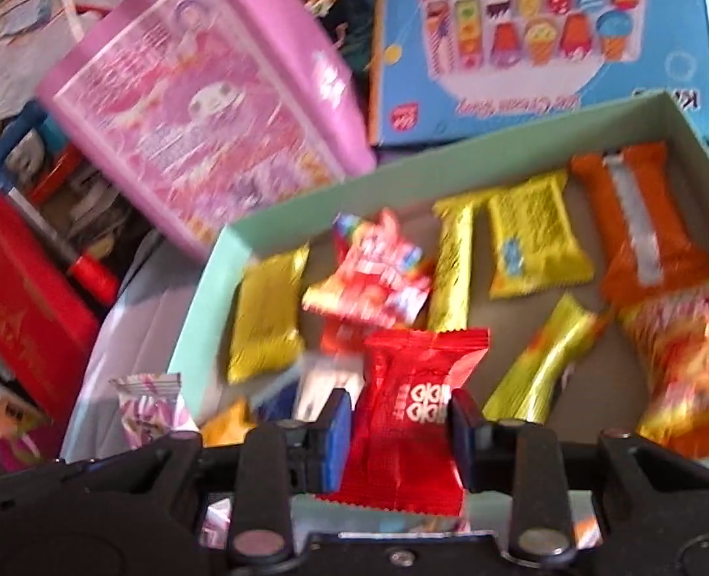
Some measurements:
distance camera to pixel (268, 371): 37.7 cm
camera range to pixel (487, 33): 37.8 cm
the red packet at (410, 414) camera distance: 13.8 cm
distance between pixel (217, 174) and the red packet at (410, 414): 36.7 cm
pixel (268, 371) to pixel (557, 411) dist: 22.4 cm
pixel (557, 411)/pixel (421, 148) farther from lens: Pixel (421, 148)
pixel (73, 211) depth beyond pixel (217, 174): 33.4 cm
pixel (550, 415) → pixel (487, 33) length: 32.8 cm
